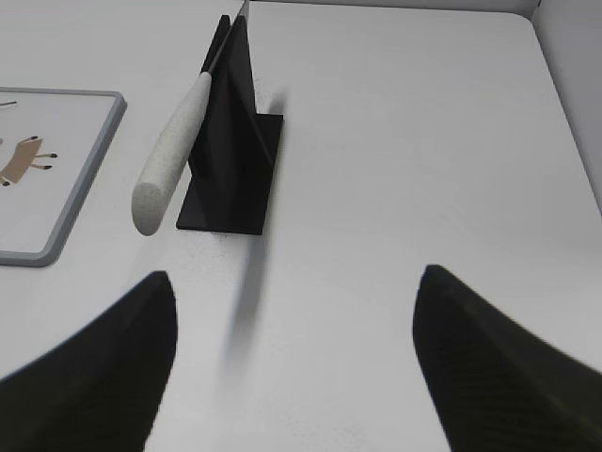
Compared with the stand seen at 230,169, is the handle seen at 174,152 closer to the camera? Answer yes or no.

Yes

What depth would a depth sensor at the camera report for pixel 506,366?

0.075 m

How far from the camera would you say pixel 20,28 is?

0.610 m

Tell me whether pixel 520,345 is closer to the camera than pixel 43,298. Answer yes or no.

Yes

